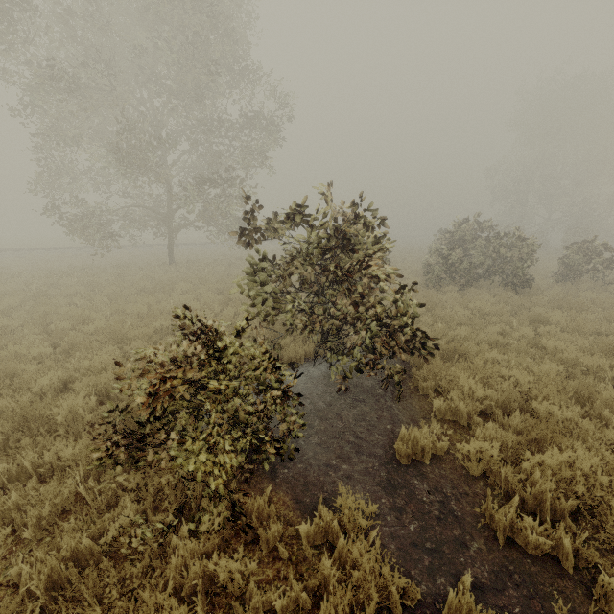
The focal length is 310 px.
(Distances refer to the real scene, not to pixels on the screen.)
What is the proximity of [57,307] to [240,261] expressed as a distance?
42.9 feet

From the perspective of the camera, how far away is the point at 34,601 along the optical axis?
2.61m

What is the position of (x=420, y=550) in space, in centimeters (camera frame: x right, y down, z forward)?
(118, 252, 318)

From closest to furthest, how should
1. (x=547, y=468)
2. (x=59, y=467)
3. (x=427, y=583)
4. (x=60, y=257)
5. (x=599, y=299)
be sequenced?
(x=427, y=583) → (x=547, y=468) → (x=59, y=467) → (x=599, y=299) → (x=60, y=257)

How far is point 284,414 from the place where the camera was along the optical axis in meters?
3.71

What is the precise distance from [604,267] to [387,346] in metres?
15.4

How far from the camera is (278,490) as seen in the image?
386 cm

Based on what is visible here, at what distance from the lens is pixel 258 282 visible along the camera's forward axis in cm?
520

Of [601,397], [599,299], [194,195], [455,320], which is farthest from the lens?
[194,195]

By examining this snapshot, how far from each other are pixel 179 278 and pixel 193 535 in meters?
14.0

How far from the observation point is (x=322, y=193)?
588 cm

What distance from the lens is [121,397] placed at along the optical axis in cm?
546

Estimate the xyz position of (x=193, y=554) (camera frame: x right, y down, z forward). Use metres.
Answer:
(-1.05, 2.29, 2.85)

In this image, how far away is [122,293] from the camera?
42.5 feet

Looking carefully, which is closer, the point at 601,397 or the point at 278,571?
the point at 278,571

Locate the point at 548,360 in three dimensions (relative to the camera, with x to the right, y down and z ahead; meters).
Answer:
(5.18, 1.14, 6.59)

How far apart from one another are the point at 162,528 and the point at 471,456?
3.76 metres

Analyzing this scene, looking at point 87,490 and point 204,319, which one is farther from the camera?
point 87,490

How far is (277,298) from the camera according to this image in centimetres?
539

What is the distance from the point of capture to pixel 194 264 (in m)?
19.2

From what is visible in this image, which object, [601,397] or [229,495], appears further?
[601,397]

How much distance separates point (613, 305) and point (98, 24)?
24.3m

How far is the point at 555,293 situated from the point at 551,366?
7.88 metres
